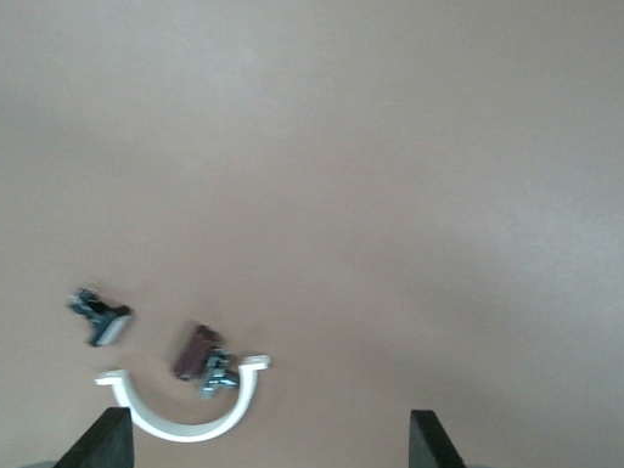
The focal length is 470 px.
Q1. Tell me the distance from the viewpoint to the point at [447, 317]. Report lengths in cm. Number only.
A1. 52.1

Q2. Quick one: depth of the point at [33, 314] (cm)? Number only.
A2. 54.3

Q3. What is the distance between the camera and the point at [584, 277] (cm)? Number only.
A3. 50.8

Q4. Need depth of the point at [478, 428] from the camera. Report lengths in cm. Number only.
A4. 54.0

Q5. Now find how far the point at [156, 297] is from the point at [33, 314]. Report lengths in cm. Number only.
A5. 15.4

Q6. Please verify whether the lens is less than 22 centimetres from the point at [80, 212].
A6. No.

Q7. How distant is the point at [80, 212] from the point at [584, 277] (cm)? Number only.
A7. 55.6

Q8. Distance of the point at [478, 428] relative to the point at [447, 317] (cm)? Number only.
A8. 14.2

